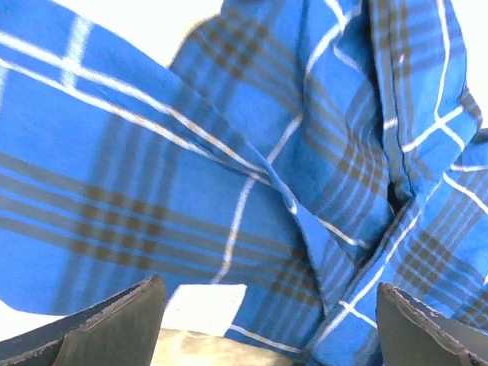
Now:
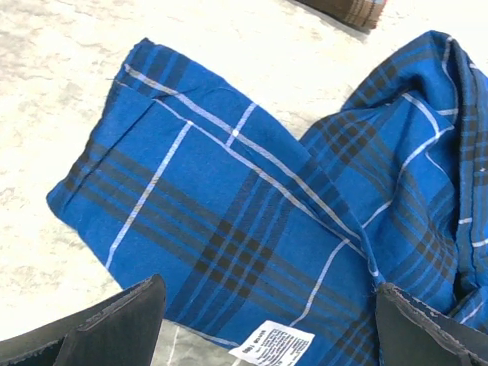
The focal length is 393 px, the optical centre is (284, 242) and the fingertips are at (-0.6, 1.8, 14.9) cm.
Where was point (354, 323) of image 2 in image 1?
[287, 263]
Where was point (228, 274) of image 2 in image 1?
[116, 248]
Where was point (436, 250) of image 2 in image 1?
[362, 165]
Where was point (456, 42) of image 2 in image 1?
out of view
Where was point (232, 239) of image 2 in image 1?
[109, 206]
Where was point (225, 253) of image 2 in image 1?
[105, 224]
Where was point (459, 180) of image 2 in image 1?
[377, 76]
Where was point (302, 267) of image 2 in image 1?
[210, 217]
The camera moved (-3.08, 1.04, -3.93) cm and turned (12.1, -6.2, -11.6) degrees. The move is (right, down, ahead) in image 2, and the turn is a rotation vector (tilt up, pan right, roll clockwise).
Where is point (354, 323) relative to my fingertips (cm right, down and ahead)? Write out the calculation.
Same point in image 1: (287, 263)
Lens distortion: small
With the camera's turn undone = (287, 263) rotated by (-12.1, 6.2, 11.6) degrees = (317, 353)
Parallax in x = 317 - 354 = -37 px
Pixels from centre = 317 - 284 = 33 px
Depth = (focal length × move right - pixels from centre × move ahead) / parallax = (393 × (-3.08) - 33 × (-3.93)) / (-37) = (-1210.44 - (-129.69)) / (-37) = -1080.75 / (-37) = 29.2 cm
Right of the camera = (x - centre x) × depth / focal length = (354 - 284) × 29.2 / 393 = 5.2 cm
Down from the camera = (y - centre y) × depth / focal length = (323 - 242) × 29.2 / 393 = 6.0 cm
Offset = (right, down, depth) - fingertips = (5.2, 6.0, 29.2) - (-0.6, 1.8, 14.9) = (5.8, 4.2, 14.3) cm
Between the fingers? no
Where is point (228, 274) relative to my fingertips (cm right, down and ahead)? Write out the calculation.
Same point in image 1: (116, 248)
Lens distortion: small
With the camera's turn undone = (116, 248) rotated by (-12.1, 6.2, 11.6) degrees = (156, 301)
Parallax in x = 156 - 228 = -72 px
Pixels from centre = 156 - 284 = -128 px
Depth = (focal length × move right - pixels from centre × move ahead) / parallax = (393 × (-3.08) - (-128) × (-3.93)) / (-72) = (-1210.44 - 503.04) / (-72) = -1713.48 / (-72) = 23.8 cm
Right of the camera = (x - centre x) × depth / focal length = (228 - 284) × 23.8 / 393 = -3.4 cm
Down from the camera = (y - centre y) × depth / focal length = (274 - 242) × 23.8 / 393 = 1.9 cm
Offset = (right, down, depth) - fingertips = (-3.4, 1.9, 23.8) - (-0.6, 1.8, 14.9) = (-2.8, 0.1, 8.9) cm
Between the fingers? no
